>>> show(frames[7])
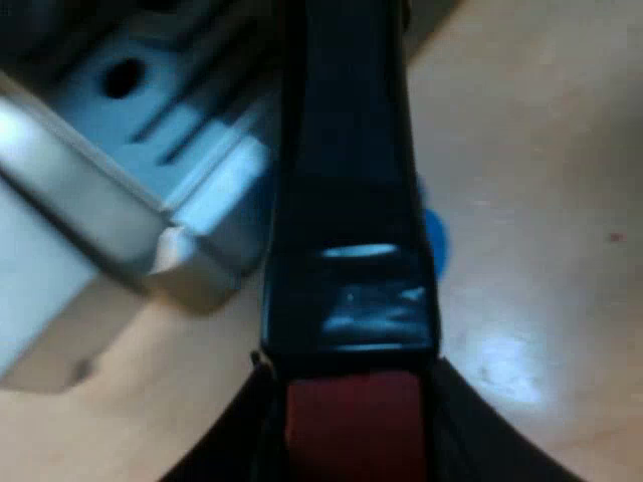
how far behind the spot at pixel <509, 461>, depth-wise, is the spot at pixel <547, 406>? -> ~17 cm
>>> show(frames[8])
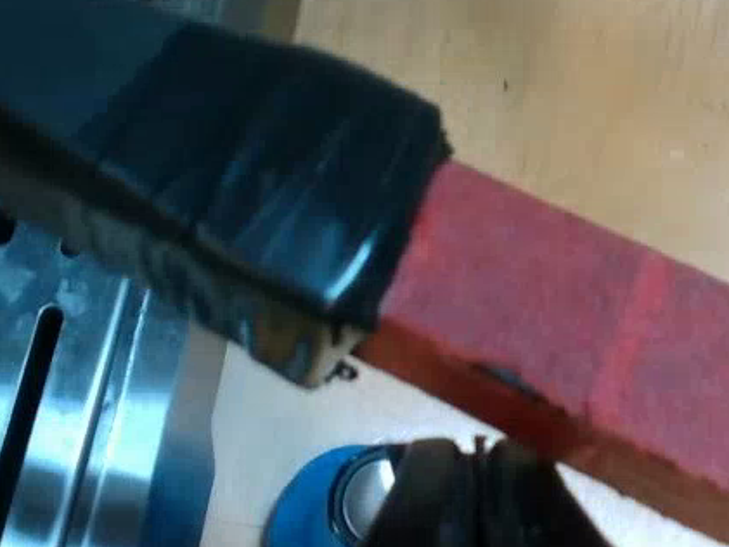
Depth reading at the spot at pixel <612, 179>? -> ~33 cm
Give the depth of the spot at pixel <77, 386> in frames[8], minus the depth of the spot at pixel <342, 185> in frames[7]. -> 14 cm
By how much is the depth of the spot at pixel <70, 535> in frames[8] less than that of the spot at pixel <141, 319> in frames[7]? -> 6 cm
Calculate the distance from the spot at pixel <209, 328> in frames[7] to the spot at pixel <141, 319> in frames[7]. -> ~3 cm
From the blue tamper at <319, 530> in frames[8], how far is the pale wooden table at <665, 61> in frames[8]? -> ~20 cm
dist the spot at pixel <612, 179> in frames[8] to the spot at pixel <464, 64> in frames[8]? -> ~6 cm
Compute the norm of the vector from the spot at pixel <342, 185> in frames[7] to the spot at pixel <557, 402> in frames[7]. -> ~19 cm
